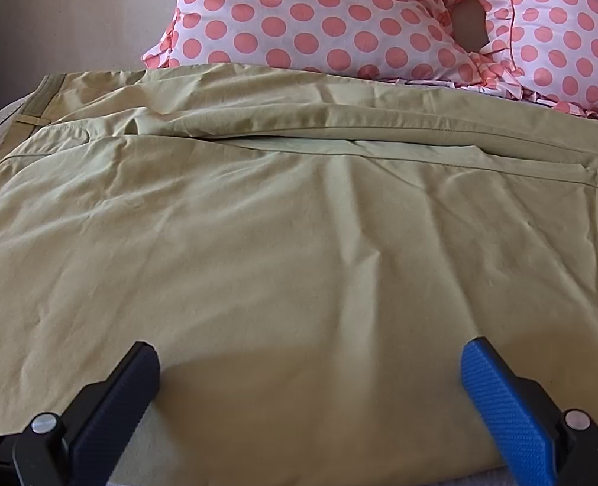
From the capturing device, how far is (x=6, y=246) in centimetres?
15.9

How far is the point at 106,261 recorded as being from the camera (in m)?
0.154

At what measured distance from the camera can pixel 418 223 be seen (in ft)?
0.580

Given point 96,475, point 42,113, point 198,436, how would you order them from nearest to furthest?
point 96,475, point 198,436, point 42,113

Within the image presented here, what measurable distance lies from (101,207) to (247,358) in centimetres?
13.4

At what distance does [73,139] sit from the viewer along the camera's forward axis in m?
0.259

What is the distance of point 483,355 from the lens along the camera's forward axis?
9.4cm

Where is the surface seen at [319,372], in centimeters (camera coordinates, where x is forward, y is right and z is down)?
(11.4, 0.6, 4.2)

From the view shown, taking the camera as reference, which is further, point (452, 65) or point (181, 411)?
point (452, 65)

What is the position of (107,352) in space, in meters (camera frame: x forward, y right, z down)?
(0.118, -0.072, 0.040)

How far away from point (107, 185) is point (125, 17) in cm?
56.2

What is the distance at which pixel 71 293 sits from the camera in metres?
0.138

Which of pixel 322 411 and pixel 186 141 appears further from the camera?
pixel 186 141

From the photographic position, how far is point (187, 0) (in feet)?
1.304

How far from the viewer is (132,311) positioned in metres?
0.134

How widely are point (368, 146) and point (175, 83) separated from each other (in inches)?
9.79

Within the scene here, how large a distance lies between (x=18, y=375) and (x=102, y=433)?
0.075 metres

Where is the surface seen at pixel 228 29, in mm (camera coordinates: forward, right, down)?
(388, -89, -264)

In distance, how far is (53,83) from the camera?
372 mm

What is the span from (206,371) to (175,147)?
17.5 cm

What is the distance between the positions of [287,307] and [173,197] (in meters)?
0.110

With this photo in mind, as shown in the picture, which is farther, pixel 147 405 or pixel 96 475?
pixel 147 405

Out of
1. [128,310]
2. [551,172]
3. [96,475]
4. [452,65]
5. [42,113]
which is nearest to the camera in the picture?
[96,475]
